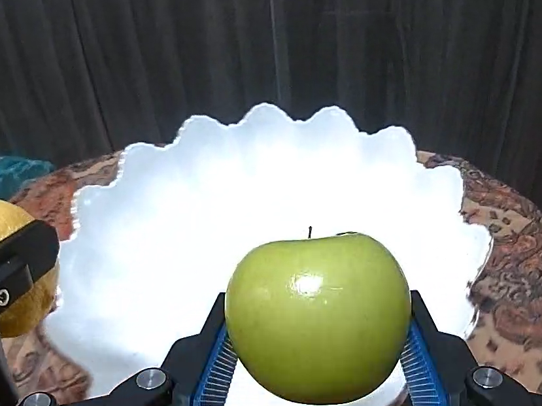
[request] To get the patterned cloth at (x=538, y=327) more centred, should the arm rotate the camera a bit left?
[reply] no
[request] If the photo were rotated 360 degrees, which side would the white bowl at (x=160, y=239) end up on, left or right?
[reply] left
